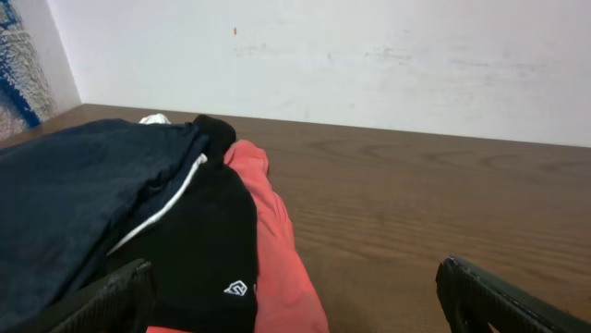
Does the black cloth garment at (198, 245) need moving right or left to be centred horizontally in the frame?
Answer:
Right
As pictured, is the navy fabric at (80, 175) to the right or the left of the gripper fingers?
Answer:
Left
From the camera's view, compared with the coral-red cloth garment at (290, 313), is the navy fabric at (80, 175) right or left?
Answer:
Left
is the coral-red cloth garment at (290, 313) down or up from the navy fabric at (80, 175) in the frame
Answer:
Down
Does a 50 cm forward stroke of the gripper leave the fingertips short of the navy fabric at (80, 175)? (yes/no)
Answer:
No
Hey, in this wrist-cam shot, is the coral-red cloth garment at (290, 313) down or up from the black cloth garment at (198, 245)?
Answer:
Down
